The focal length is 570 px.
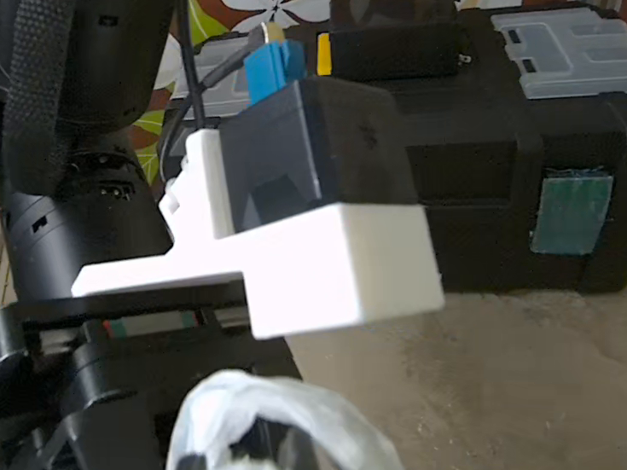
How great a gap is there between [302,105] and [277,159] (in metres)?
0.01

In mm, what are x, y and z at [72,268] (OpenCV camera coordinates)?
(-77, 10, 173)

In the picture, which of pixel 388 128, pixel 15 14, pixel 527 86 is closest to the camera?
pixel 388 128

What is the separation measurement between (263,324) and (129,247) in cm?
8.2

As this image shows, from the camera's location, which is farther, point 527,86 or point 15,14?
point 527,86

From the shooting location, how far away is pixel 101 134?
18.2 centimetres

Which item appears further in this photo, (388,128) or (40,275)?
(40,275)

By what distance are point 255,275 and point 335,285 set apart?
0.02 metres

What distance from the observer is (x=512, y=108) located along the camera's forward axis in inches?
18.31

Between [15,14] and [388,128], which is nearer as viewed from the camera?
[388,128]

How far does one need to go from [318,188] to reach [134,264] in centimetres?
8.1

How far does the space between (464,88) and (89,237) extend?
0.37 meters

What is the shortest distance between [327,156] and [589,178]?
1.347 ft

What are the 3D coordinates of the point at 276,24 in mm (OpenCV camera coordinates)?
(-41, -208, 590)

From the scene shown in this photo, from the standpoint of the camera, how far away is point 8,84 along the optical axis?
172 millimetres

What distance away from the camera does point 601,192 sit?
476 millimetres

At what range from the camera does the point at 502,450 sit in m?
0.48

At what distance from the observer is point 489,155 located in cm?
46.4

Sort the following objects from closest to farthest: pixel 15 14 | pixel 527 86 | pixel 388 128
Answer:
pixel 388 128, pixel 15 14, pixel 527 86

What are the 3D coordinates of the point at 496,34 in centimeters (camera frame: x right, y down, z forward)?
(15.4, -16.8, 53.2)

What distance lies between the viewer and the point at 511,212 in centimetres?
49.5

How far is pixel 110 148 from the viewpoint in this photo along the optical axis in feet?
0.66

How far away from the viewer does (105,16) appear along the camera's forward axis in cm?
15.3
